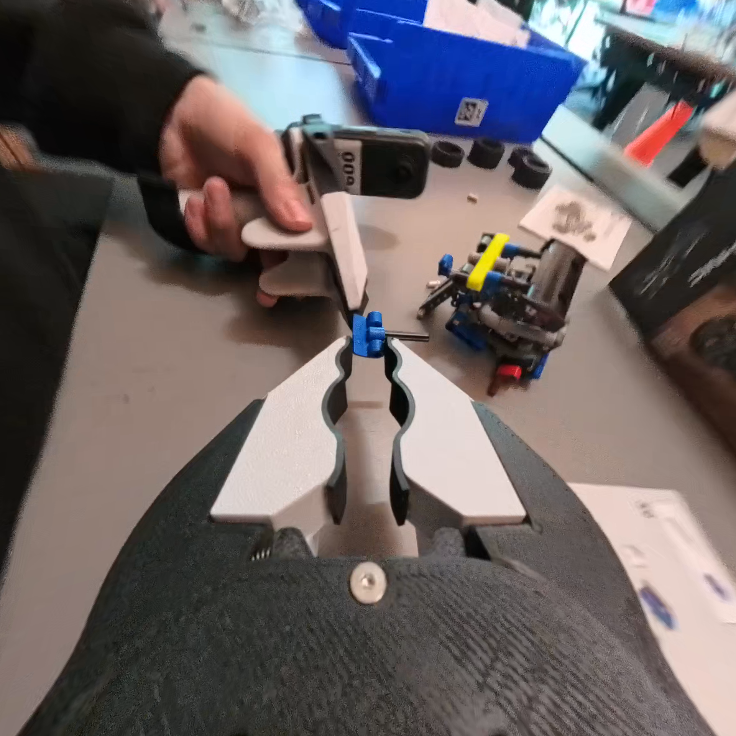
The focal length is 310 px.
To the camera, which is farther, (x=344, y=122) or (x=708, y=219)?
(x=344, y=122)

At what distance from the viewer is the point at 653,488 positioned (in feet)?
0.62

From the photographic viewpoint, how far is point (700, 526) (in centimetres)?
17.9

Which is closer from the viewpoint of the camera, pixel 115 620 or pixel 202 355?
pixel 115 620

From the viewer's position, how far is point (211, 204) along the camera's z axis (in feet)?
0.59

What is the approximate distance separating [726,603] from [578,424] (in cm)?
10.2

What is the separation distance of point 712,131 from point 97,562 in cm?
58.2

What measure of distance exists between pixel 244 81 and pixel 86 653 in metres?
0.62

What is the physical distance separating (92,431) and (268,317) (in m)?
0.11

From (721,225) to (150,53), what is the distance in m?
0.38

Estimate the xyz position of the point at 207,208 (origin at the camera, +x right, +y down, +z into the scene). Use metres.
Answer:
(-0.096, -0.095, 0.184)

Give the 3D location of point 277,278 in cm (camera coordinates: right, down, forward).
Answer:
(-5.5, -5.5, 18.8)

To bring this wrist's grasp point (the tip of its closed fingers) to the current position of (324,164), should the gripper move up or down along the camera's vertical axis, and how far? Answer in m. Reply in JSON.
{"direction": "up", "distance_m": 0.095}

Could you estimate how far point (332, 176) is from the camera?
0.16m

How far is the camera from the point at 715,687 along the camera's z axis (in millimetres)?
132

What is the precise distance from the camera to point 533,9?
7.902 feet

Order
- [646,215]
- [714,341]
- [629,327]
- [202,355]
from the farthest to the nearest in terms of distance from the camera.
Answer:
[646,215] > [629,327] > [714,341] > [202,355]

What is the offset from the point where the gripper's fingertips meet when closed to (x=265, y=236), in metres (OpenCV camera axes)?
(-0.054, -0.054, 0.009)

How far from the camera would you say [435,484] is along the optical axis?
0.07m

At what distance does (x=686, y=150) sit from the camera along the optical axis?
2.99 metres

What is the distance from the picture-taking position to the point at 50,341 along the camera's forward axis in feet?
0.56

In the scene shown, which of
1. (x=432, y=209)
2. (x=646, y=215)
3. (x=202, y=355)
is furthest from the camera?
(x=646, y=215)

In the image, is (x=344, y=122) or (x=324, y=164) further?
(x=344, y=122)

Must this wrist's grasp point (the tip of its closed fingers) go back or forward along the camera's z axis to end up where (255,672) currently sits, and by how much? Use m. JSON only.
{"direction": "back", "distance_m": 0.112}

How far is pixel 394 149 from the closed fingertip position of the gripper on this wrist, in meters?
0.17

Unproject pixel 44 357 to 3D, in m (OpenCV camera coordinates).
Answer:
(-0.171, -0.006, 0.163)

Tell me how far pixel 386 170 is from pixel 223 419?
0.709 ft
